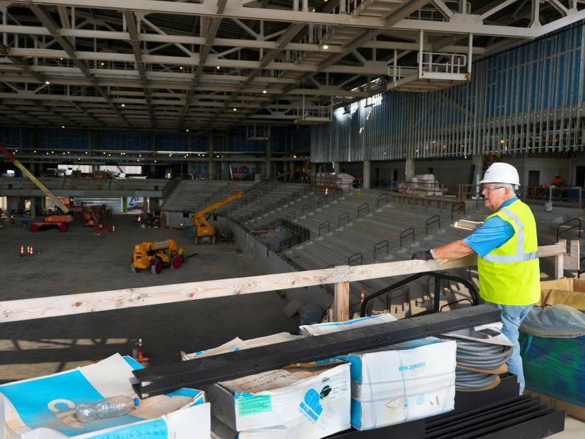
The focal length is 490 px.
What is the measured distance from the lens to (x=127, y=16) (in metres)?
15.8

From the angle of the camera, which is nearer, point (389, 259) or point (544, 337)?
point (544, 337)

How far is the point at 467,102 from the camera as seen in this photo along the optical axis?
77.0 feet

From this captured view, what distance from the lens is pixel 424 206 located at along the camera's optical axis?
74.4ft

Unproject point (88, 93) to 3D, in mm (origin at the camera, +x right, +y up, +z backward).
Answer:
(-14883, 9196, -35448)

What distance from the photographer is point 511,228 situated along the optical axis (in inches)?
156

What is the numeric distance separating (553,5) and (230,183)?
133 ft

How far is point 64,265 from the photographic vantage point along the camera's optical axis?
24475mm

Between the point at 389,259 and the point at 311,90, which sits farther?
the point at 311,90

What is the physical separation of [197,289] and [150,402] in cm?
127

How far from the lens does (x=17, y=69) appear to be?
2325 centimetres

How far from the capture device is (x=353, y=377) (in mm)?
2947

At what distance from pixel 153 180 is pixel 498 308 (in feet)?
186

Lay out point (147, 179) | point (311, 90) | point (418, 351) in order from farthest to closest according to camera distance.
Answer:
point (147, 179), point (311, 90), point (418, 351)

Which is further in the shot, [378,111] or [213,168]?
[213,168]

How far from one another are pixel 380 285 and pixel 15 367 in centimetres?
1060

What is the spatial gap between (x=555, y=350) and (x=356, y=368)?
2.45m

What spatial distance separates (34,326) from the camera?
1436cm

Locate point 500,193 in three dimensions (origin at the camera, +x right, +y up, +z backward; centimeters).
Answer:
(179, 22, -419)

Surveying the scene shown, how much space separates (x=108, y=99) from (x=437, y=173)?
75.0ft

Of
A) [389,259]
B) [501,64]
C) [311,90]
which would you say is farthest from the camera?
[311,90]

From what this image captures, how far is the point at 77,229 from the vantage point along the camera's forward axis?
4084 cm

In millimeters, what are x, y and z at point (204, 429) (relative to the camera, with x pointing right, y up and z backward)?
(-424, -1015, -2344)
